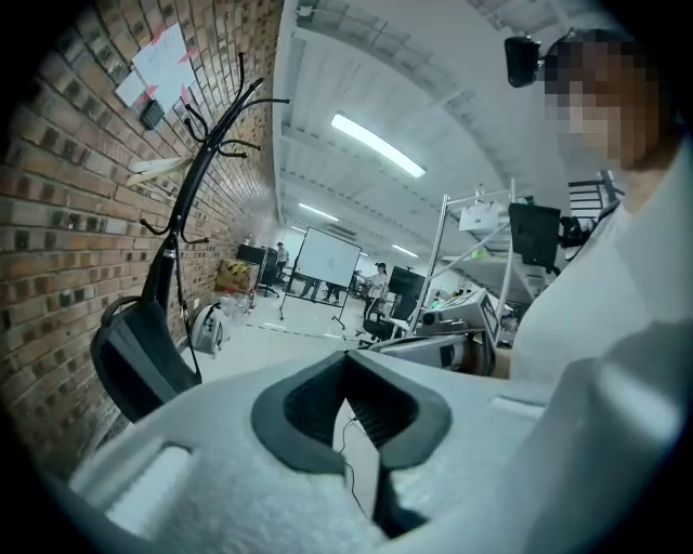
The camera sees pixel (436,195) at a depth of 246 centimeters.
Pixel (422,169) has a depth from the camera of 153 centimeters.
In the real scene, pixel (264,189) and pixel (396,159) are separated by 206 centimeters, point to point.
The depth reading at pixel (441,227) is 120 centimeters.
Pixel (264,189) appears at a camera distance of 233 centimeters.
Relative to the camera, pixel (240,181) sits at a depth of 134 centimeters.
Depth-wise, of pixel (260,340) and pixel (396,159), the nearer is pixel (396,159).
